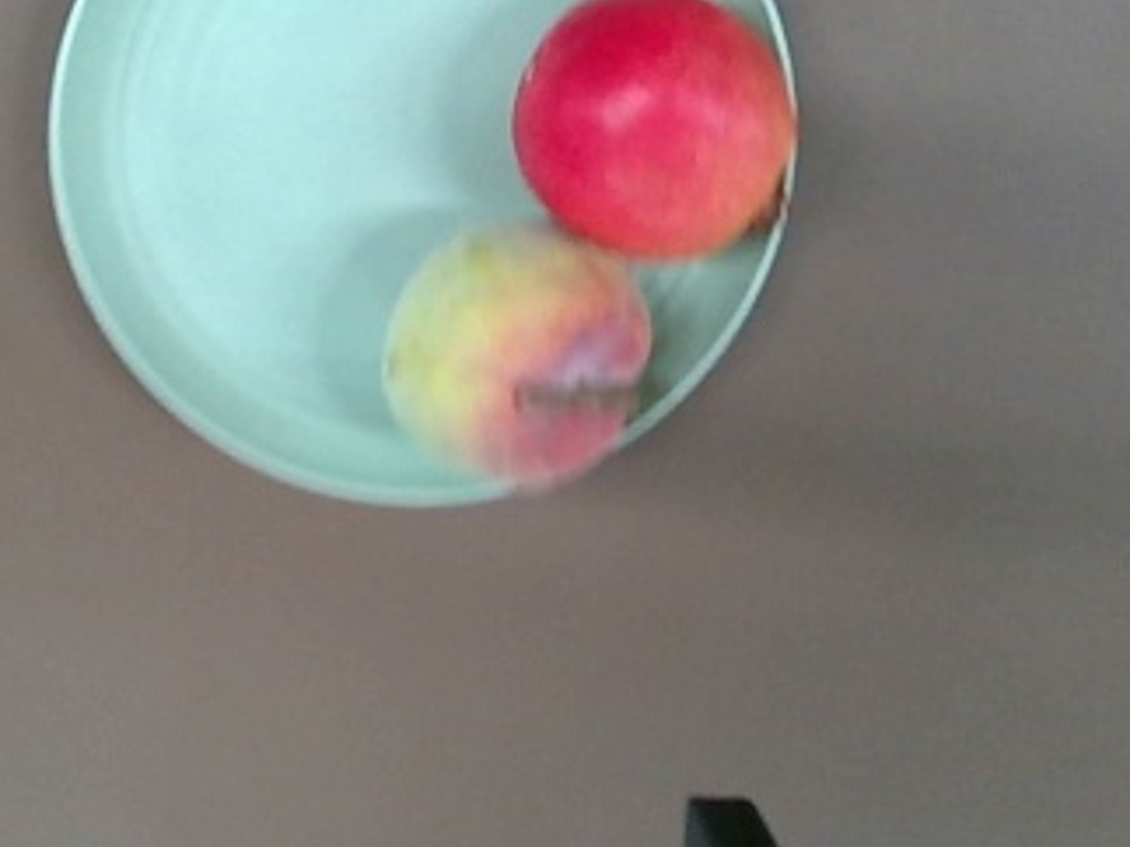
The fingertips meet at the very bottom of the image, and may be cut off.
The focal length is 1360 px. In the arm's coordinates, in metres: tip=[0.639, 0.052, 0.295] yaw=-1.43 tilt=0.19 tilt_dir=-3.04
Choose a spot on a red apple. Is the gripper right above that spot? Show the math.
Red apple: at (652, 120)
Going straight down, the gripper lands at: (350, 247)
Offset right in the picture ≈ 0.084 m
Offset up in the picture ≈ 0.051 m
Picture right, in the arm's axes = (cos(yaw), sin(yaw)) = (cos(-1.43), sin(-1.43)) = (0.140, -0.990)
Picture up, in the arm's axes = (-sin(yaw), cos(yaw)) = (0.990, 0.140)
Move = offset right × picture right + offset up × picture up = 0.084 × (0.140, -0.990) + 0.051 × (0.990, 0.140) = (0.062, -0.076) m
New position = tip + move = (0.639, 0.052) + (0.062, -0.076) = (0.701, -0.024) m
Length of the move = √(0.062² + (-0.076)²) = 0.098 m
Lined up (within 0.02 m)? 0.098 ≥ 0.02, so no
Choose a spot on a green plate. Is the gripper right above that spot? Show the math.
Green plate: at (313, 15)
Going straight down, the gripper lands at: (350, 247)
Offset right in the picture ≈ -0.011 m
Offset up in the picture ≈ 0.074 m
Picture right, in the arm's axes = (cos(yaw), sin(yaw)) = (cos(-1.43), sin(-1.43)) = (0.140, -0.990)
Picture up, in the arm's axes = (-sin(yaw), cos(yaw)) = (0.990, 0.140)
Move = offset right × picture right + offset up × picture up = -0.011 × (0.140, -0.990) + 0.074 × (0.990, 0.140) = (0.072, 0.021) m
New position = tip + move = (0.639, 0.052) + (0.072, 0.021) = (0.711, 0.073) m
Length of the move = √(0.072² + 0.021²) = 0.075 m
Lined up (within 0.02 m)? 0.075 ≥ 0.02, so no
